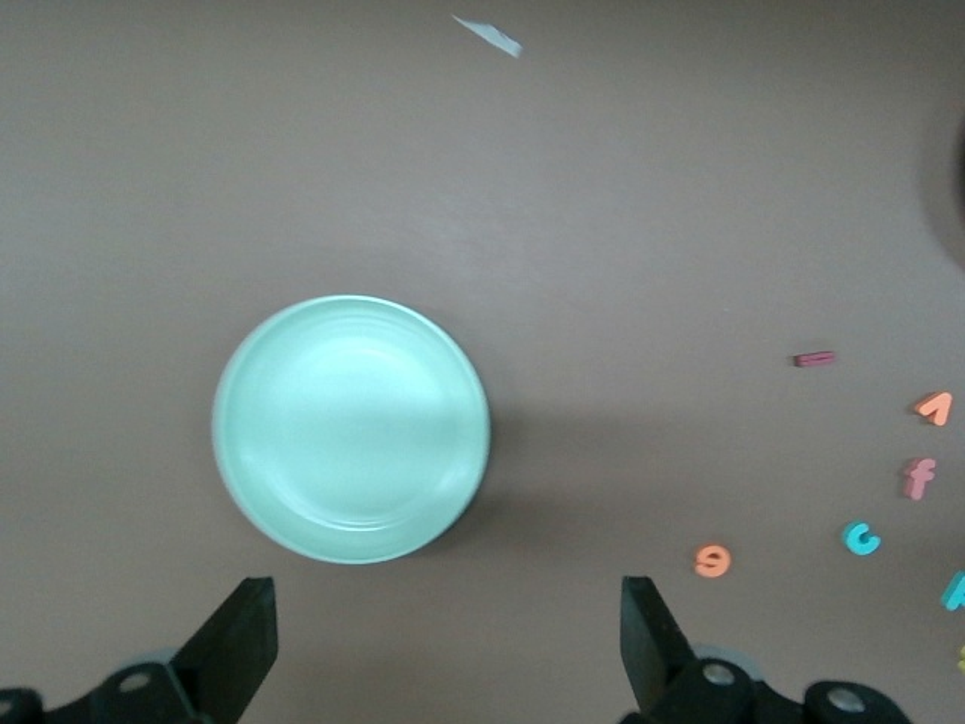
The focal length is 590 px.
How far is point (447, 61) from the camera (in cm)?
42.3
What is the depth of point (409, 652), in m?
0.460
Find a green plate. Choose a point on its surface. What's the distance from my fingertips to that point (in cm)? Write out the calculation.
Where the fingertips would meet: at (450, 589), depth ≈ 16.4 cm
Green plate: at (350, 429), depth ≈ 44.0 cm
Ahead = object depth − fingertip depth = 44.0 − 16.4 = 27.6 cm
Right of the fingertips ≈ -9.2 cm
Down from the fingertips ≈ -1.7 cm
Distance = √(ahead² + right² + down²) = √(27.6² + (-9.2)² + (-1.7)²) = 29.1 cm
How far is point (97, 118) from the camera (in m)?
0.425
